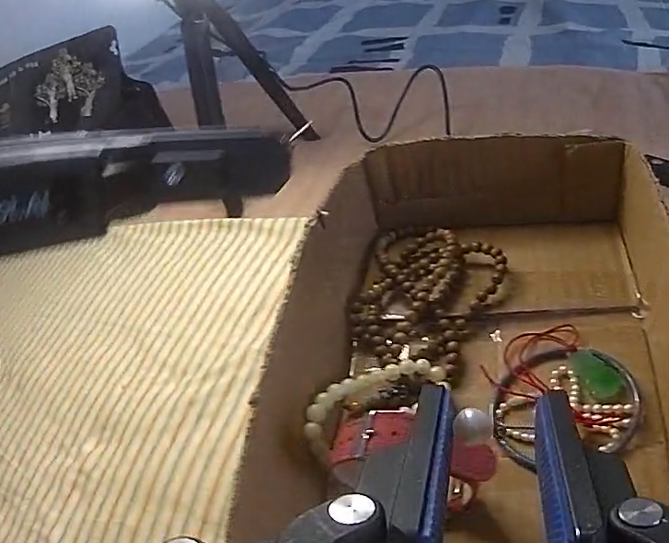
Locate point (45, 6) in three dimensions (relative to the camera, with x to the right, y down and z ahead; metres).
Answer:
(-0.519, -0.423, 0.798)

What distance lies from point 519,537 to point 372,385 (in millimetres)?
98

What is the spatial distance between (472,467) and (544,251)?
0.168 metres

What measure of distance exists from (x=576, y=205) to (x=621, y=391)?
0.130 m

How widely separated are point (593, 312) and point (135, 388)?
10.54 inches

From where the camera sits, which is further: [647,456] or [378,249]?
[378,249]

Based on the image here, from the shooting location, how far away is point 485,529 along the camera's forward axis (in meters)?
0.211

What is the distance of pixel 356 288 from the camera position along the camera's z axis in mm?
323

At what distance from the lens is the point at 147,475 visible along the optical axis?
28.1cm

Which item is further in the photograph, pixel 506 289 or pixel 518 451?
pixel 506 289

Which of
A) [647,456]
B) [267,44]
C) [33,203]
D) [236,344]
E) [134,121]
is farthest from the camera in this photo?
[267,44]

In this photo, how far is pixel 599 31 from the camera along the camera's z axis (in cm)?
60.1

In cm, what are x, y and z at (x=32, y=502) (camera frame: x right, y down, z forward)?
(-18.9, 13.3, 28.5)

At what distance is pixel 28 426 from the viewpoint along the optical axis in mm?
328

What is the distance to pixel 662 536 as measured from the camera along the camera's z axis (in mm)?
66

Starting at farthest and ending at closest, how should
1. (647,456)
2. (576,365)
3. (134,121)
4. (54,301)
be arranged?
1. (134,121)
2. (54,301)
3. (576,365)
4. (647,456)

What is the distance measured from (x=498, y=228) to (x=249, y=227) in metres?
0.181

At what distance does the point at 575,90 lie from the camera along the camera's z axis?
1.525 feet

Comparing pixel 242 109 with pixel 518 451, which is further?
pixel 242 109

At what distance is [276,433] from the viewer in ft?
0.735

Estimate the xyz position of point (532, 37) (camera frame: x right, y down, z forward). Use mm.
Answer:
(229, -287, 617)

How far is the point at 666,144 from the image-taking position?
381 mm

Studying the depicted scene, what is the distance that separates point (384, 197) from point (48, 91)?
0.417 metres
